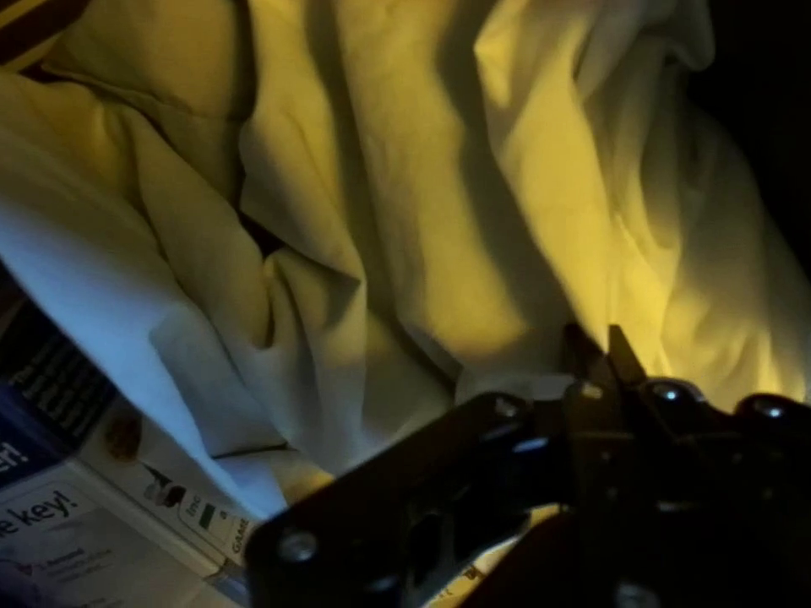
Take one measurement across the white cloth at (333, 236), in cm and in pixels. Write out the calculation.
Actual size ~ 18.6 cm
Edges: (18, 281), (751, 177)
Size in pixels = sqrt((751 - 18)**2 + (281 - 177)**2) = 740 px
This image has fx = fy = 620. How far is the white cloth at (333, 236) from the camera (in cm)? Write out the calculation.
Depth = focal length * actual size / size in pixels = 620 * 18.6 / 740 = 15.6 cm
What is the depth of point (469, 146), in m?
0.170
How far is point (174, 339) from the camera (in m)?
0.166
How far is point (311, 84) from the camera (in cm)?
17.5
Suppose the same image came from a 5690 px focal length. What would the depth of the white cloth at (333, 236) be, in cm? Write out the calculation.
Depth = focal length * actual size / size in pixels = 5690 * 18.6 / 740 = 143.0 cm
